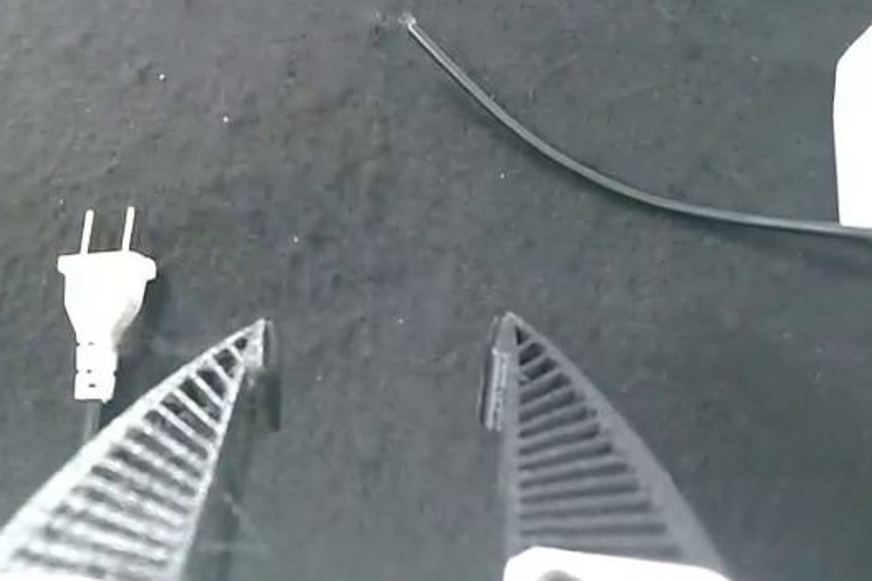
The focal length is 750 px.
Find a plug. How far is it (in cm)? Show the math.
Position in the image: (108, 297)
Endpoints: (66, 311), (143, 300)
Size in pixels = √((143 − 66)² + (311 − 300)²) = 78 px
Physical size ≈ 2.0 cm
Distance = focal length × physical size ÷ size in pixels = 750 × 2.0 ÷ 78 = 19.2 cm
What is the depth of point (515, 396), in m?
0.110
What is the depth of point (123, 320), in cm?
19.8
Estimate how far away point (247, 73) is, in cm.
22.9
